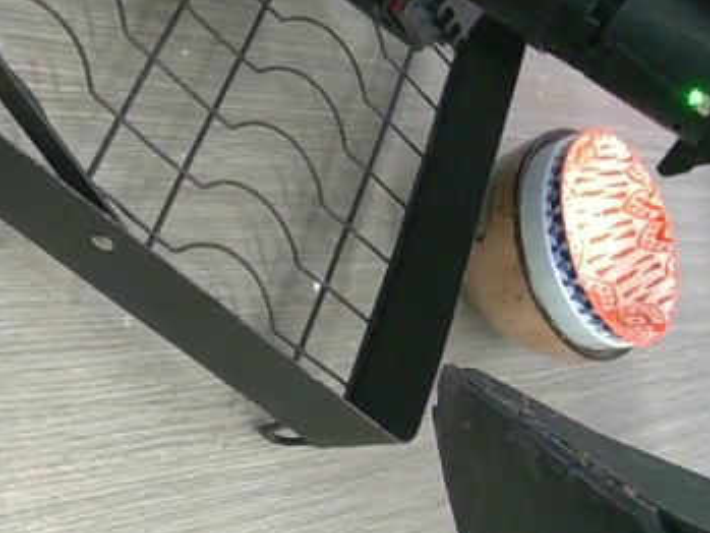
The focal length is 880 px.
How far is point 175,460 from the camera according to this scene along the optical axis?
14.48 inches

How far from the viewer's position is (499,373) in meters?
0.540

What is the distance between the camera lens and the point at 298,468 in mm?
416

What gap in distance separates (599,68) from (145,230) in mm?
181

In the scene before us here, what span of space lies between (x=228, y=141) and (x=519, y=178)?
0.159 m

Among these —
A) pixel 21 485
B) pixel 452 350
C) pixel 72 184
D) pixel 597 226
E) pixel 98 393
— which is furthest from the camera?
pixel 452 350

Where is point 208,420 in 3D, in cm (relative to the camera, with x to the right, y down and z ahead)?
(-6.6, 6.8, 38.3)

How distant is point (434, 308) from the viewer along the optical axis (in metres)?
0.416

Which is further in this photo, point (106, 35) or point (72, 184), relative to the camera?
point (106, 35)

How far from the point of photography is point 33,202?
28.7cm

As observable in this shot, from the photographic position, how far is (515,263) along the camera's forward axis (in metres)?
0.465

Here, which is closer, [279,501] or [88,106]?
[88,106]

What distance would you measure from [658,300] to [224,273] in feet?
0.800

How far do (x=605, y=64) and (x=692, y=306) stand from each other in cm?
44.4

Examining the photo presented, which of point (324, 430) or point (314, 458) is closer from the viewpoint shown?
point (324, 430)

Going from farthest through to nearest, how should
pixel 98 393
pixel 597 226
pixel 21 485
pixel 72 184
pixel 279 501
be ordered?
pixel 597 226
pixel 279 501
pixel 98 393
pixel 21 485
pixel 72 184

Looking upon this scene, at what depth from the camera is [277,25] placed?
43.8 centimetres

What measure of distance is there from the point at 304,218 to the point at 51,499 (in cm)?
17.8

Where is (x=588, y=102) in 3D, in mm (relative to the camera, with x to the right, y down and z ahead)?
(164, -118, 675)

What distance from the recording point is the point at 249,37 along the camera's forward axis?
41.7 centimetres

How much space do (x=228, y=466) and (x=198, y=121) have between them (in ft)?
0.510

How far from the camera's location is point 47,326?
336 mm

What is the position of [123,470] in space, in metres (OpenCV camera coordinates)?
(-0.095, 0.084, 0.349)
